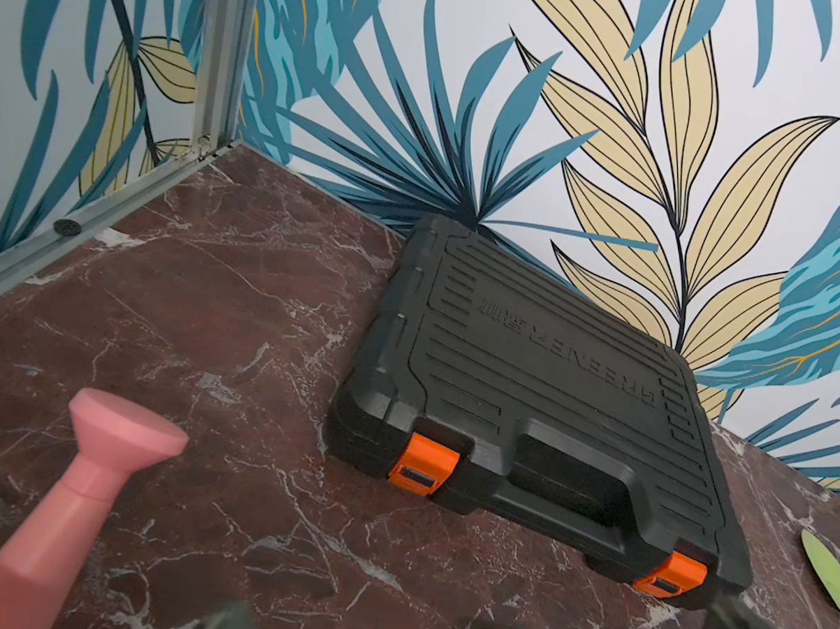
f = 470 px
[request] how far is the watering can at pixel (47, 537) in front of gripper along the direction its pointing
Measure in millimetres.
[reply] I'd say 63 mm.
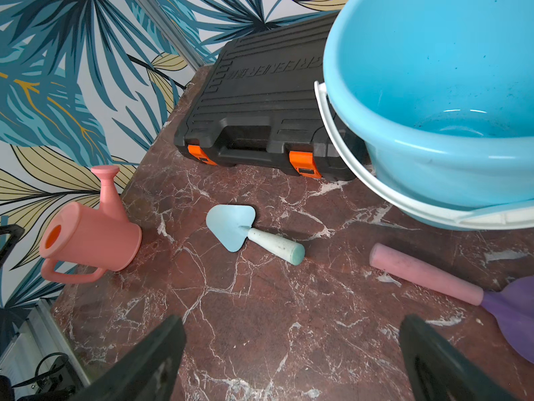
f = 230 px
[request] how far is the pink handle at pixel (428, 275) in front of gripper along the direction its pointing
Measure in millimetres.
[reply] I'd say 110 mm.
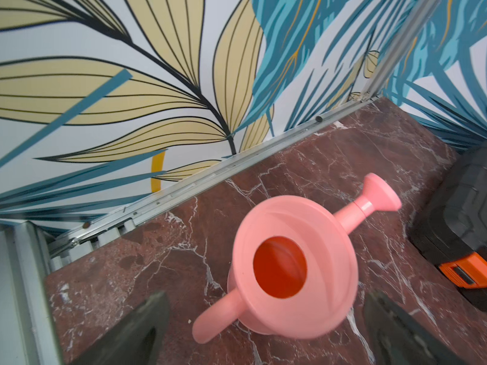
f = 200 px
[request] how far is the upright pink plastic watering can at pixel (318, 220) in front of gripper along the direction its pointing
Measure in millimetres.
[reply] I'd say 74 mm.
